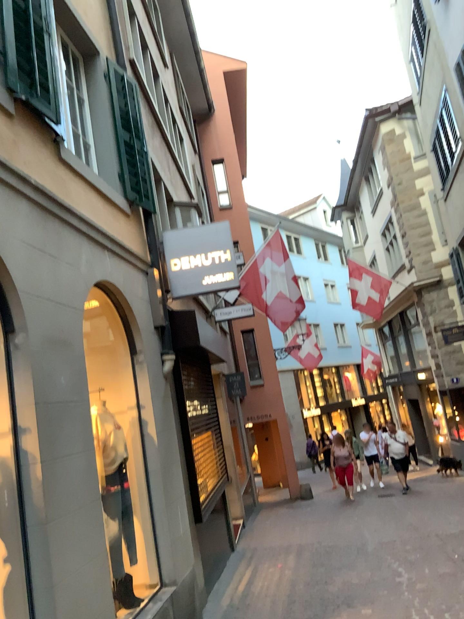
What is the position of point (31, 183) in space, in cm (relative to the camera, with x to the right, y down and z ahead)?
(-125, -75, 325)

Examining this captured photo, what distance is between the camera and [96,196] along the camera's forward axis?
177 inches

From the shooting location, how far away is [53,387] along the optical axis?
10.1 ft

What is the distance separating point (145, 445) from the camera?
4.73m

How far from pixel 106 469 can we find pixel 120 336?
118 centimetres

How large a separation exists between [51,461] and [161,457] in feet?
6.63

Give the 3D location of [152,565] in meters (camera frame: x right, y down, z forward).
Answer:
(-0.66, 2.21, 4.36)

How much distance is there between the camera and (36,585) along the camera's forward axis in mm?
2723

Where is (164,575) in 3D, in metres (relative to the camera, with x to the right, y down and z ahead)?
(-0.57, 2.34, 4.45)

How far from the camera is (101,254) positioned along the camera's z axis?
14.2 feet

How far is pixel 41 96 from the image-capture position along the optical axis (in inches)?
141

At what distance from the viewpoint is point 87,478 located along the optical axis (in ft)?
10.8

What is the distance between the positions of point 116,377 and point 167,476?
1034mm

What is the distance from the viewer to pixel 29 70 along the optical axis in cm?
355

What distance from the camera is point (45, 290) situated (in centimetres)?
323
